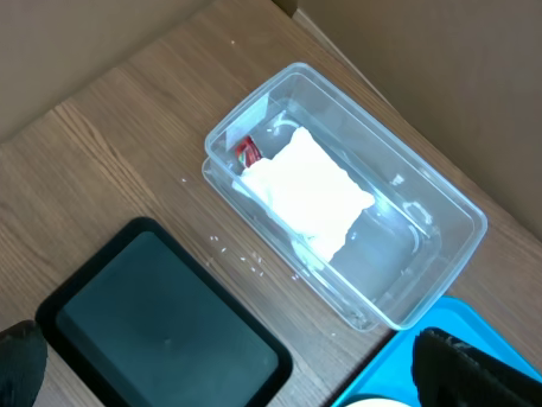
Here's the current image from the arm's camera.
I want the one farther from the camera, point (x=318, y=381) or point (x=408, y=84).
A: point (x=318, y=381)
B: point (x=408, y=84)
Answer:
B: point (x=408, y=84)
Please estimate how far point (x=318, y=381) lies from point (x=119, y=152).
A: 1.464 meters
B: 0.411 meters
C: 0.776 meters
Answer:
B: 0.411 meters
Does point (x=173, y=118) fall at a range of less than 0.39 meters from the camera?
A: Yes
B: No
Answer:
B: No
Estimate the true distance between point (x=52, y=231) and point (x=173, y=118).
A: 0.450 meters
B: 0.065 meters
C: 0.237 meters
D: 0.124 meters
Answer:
C: 0.237 meters
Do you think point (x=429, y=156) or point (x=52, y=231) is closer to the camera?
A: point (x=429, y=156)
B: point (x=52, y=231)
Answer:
B: point (x=52, y=231)
